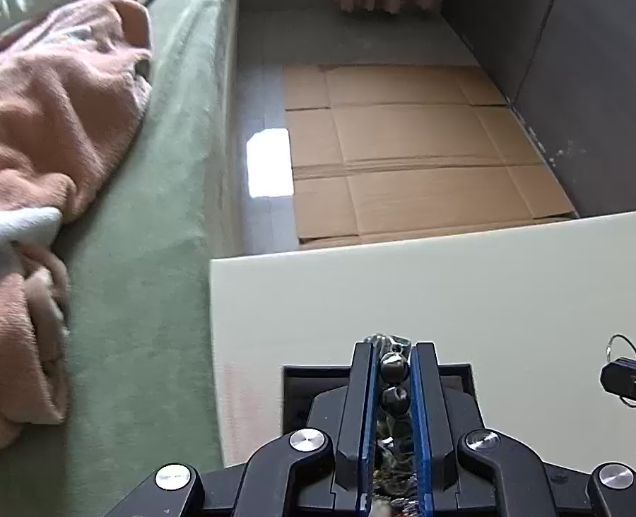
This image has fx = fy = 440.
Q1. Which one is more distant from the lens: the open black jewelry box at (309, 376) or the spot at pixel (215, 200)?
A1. spot at pixel (215, 200)

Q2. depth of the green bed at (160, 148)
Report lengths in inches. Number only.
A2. 16.0

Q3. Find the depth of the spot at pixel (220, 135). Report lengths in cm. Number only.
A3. 52.6

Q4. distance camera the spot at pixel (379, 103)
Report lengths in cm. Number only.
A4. 116.9

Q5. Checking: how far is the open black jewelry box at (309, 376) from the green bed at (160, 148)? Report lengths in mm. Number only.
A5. 289

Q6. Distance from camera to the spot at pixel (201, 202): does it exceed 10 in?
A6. yes

